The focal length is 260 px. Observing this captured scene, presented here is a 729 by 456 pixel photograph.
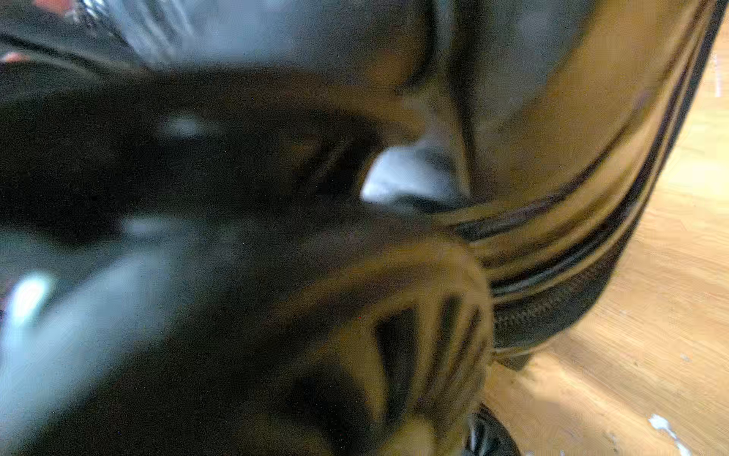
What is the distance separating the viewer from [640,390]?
5.10 inches

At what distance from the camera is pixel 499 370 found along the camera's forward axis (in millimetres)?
157

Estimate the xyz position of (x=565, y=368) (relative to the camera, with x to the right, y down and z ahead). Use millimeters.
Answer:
(115, 75, 145)

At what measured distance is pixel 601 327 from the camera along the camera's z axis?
14.8cm

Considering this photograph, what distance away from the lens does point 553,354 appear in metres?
0.15

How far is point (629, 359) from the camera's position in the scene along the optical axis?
0.14 metres

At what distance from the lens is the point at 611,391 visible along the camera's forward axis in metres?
0.13

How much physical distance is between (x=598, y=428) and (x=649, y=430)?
0.066 feet

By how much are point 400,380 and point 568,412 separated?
13.7cm

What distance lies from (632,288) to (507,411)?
0.10m

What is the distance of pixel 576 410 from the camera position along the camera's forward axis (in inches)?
5.31

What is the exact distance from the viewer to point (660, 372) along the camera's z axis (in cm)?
13.0

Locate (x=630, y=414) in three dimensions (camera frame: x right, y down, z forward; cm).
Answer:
(13.3, 8.7, 12.7)

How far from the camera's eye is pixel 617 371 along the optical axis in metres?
0.14

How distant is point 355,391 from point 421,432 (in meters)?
0.03

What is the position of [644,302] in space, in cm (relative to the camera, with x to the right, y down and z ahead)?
(16.2, 4.0, 14.6)
